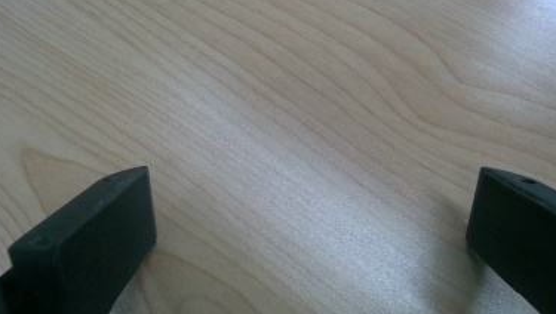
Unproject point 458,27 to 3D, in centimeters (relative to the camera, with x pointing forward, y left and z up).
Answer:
(13.5, -7.7, 5.5)

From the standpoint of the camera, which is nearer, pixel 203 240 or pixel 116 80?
pixel 203 240

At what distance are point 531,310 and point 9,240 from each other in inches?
6.00

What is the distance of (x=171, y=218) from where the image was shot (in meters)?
0.100

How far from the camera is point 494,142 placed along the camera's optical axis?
0.361 feet

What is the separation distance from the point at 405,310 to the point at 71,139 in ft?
0.395

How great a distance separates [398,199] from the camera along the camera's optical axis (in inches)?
4.00

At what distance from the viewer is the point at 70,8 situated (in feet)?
0.472

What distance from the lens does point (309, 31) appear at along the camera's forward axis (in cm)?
13.5

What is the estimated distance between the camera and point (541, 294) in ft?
0.214

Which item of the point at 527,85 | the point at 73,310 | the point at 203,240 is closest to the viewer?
the point at 73,310

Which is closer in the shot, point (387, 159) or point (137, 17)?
point (387, 159)

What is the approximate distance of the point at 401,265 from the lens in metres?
0.092

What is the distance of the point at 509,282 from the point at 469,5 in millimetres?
123

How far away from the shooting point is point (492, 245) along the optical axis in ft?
0.248

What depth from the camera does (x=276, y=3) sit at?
0.470 ft

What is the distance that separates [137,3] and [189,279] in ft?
0.401

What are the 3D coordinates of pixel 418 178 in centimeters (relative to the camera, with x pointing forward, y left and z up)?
(10.5, -4.6, -0.7)

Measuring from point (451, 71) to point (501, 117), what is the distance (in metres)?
0.025

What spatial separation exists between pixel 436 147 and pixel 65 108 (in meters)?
0.134

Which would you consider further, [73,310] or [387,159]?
[387,159]

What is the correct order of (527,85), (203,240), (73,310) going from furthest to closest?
(527,85) > (203,240) > (73,310)

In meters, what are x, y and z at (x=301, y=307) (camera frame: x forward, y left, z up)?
(0.088, -0.007, -0.041)
